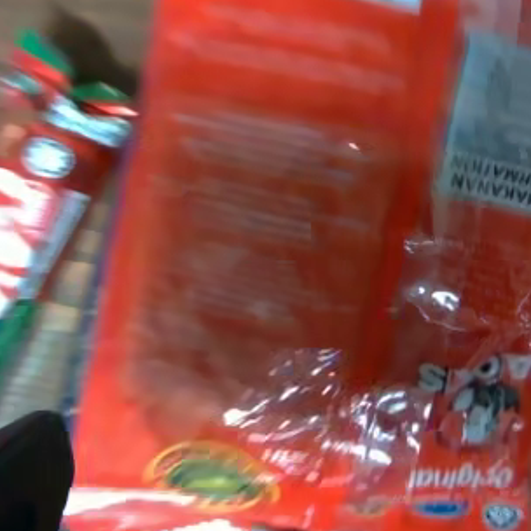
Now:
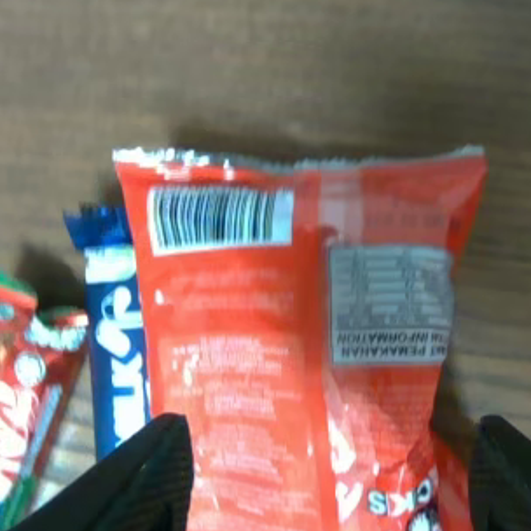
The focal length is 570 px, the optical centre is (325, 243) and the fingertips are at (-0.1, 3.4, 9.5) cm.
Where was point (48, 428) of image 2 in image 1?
[65, 241]
